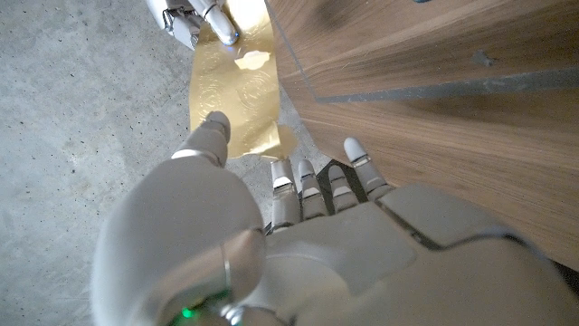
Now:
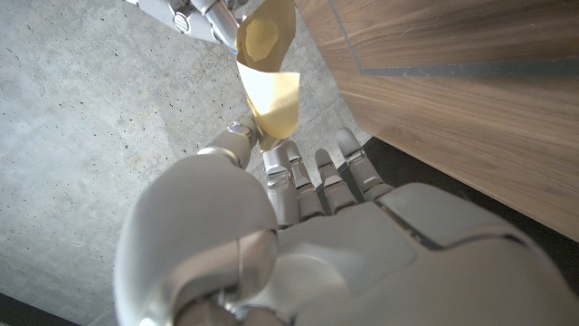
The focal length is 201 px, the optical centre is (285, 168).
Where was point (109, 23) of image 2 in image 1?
[67, 44]
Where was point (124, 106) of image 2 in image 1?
[75, 127]
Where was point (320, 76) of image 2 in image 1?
[283, 105]
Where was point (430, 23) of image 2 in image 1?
[361, 59]
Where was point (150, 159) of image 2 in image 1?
[102, 185]
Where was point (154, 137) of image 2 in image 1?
[108, 160]
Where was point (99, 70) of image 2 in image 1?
[49, 89]
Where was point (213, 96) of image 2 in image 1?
[178, 120]
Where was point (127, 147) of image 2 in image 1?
[74, 171]
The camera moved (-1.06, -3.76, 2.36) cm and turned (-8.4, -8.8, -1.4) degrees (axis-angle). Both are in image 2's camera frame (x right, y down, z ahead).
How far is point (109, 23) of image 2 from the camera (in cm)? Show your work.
Same point in image 1: (67, 44)
Lens distortion: small, but non-square pixels can throw off triangulation
Depth by eye ≈ 59.1 cm
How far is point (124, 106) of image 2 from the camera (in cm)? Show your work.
Same point in image 1: (75, 127)
Lens distortion: small
Without the rotation = (75, 127) rotated by (8.4, 8.8, 1.4) degrees = (126, 98)
Disparity in y = 98 - 106 = -8 px, too small to triangulate
Depth by eye ≈ 67.2 cm
